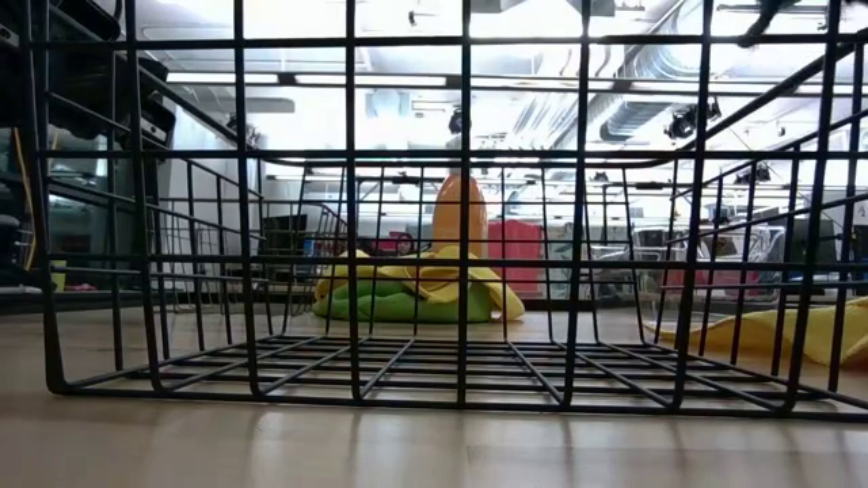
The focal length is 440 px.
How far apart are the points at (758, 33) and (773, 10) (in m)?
0.022
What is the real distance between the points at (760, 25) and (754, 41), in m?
0.018
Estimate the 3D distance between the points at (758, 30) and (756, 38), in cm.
0.9
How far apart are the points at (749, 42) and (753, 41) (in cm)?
0.4
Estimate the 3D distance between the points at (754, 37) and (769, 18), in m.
0.019
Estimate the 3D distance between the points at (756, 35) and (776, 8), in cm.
2.8
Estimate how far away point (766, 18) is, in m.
0.441
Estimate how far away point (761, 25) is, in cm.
44.6
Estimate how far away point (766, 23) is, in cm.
44.6
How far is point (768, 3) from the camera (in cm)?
45.0
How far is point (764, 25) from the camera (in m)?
0.446
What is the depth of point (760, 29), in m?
0.449
